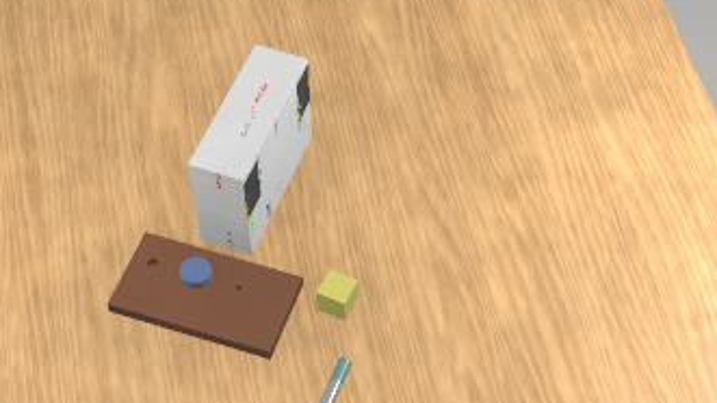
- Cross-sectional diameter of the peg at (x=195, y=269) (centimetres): 2.4 cm
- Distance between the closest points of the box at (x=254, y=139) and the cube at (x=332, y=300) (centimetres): 6.9 cm
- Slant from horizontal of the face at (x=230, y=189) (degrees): 89 degrees
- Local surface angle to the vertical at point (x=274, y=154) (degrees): 0 degrees
